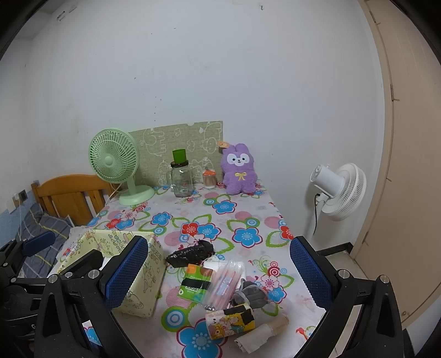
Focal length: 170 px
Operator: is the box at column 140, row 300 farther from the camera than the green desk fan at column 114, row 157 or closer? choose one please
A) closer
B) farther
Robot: A
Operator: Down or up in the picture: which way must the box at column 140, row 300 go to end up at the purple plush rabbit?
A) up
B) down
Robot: A
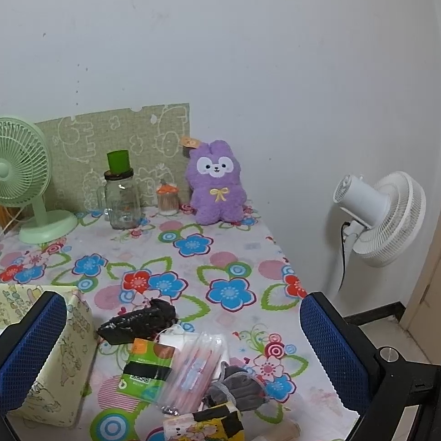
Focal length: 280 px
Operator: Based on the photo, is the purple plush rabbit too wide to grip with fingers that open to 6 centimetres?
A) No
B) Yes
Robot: B
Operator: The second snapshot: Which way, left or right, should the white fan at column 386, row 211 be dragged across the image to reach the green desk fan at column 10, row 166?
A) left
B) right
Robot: A
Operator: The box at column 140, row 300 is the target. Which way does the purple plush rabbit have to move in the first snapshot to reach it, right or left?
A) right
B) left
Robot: B
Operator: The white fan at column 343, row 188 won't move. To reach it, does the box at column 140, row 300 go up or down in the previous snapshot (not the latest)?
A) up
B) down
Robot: A
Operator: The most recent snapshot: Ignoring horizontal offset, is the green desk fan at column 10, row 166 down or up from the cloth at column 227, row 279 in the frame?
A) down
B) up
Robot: B
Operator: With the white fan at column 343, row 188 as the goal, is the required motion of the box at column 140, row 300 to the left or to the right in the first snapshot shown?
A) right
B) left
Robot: A
